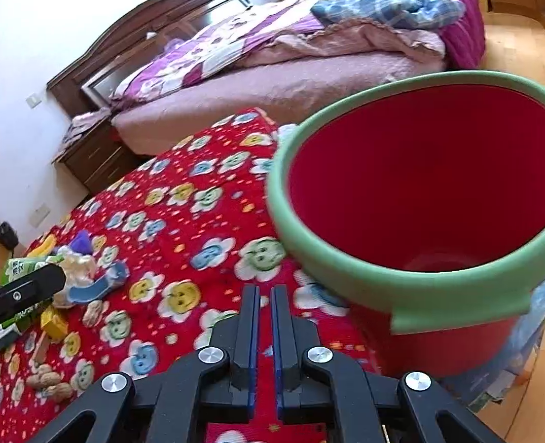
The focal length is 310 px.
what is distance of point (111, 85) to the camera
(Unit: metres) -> 1.909 m
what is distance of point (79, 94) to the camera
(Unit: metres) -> 1.835 m
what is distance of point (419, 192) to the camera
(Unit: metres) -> 0.336 m
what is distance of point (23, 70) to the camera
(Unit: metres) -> 1.488 m
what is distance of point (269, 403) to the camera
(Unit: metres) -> 0.141 m
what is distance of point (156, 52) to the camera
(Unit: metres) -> 2.081 m
